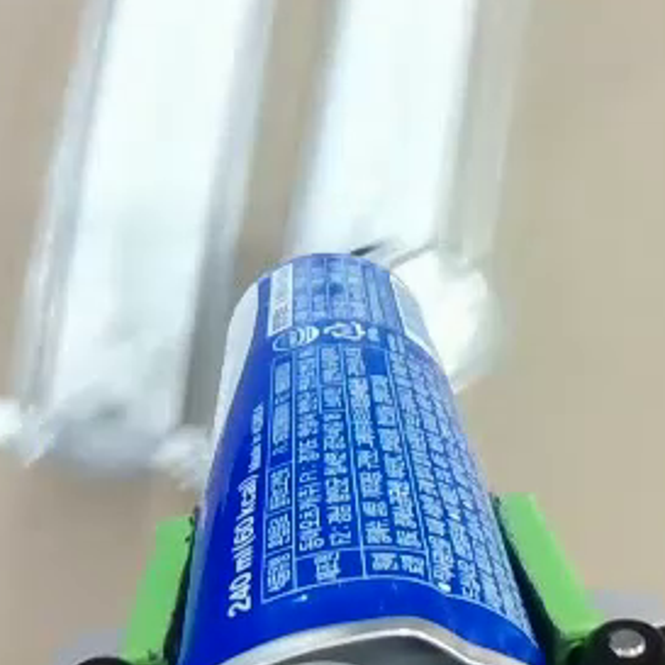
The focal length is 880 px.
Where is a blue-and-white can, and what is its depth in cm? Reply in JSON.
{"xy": [359, 515], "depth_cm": 11.5}
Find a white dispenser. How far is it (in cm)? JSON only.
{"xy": [186, 76], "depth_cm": 43.1}
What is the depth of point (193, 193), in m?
0.432
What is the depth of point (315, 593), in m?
0.101
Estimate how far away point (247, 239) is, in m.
0.439
